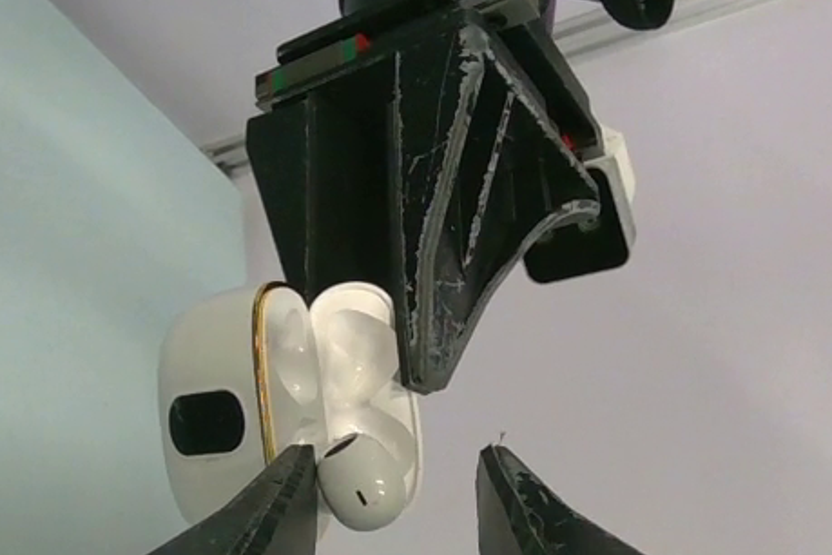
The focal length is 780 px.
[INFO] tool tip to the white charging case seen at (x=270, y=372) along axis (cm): 1.1
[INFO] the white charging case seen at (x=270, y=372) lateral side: left
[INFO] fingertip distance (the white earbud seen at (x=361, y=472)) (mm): 7
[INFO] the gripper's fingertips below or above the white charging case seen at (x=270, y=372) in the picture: below
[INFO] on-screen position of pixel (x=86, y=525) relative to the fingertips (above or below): below
